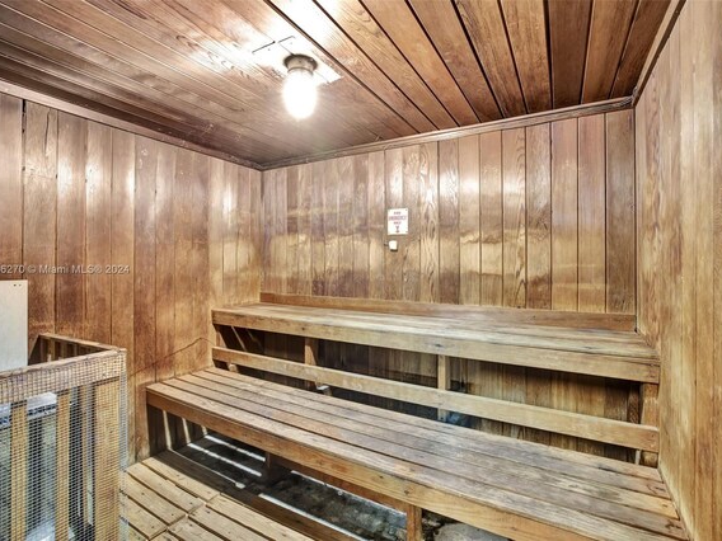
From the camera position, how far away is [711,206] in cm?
90

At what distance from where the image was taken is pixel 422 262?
101 inches

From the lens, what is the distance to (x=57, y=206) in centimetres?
211

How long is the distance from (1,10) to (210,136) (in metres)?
1.32

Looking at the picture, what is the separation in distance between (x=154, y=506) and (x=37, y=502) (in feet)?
2.36

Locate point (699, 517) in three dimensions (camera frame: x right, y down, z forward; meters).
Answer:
(0.97, 0.71, 0.96)

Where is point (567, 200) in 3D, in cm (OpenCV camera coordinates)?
(126, -43, 206)

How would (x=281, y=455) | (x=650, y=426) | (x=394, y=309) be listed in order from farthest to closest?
(x=394, y=309)
(x=281, y=455)
(x=650, y=426)

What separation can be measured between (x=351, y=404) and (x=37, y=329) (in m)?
1.83

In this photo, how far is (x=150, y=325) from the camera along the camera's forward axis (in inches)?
100

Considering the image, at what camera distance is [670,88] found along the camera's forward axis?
1.23 meters

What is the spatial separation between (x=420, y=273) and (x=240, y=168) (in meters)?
1.91

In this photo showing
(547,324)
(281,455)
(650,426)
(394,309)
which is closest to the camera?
(650,426)

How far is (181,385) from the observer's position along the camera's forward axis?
8.23 feet

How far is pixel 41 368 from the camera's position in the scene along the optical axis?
1.40 m

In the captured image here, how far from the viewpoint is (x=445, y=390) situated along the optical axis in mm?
1913

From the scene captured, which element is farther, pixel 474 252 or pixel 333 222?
pixel 333 222

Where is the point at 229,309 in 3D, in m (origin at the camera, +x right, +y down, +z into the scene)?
(-1.10, 0.32, 2.94)

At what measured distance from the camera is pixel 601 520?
1104 millimetres

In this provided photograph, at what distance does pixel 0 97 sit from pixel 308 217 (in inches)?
75.6

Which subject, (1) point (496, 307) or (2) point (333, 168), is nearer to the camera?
(1) point (496, 307)

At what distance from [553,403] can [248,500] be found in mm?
1925

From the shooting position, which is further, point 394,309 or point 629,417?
point 394,309
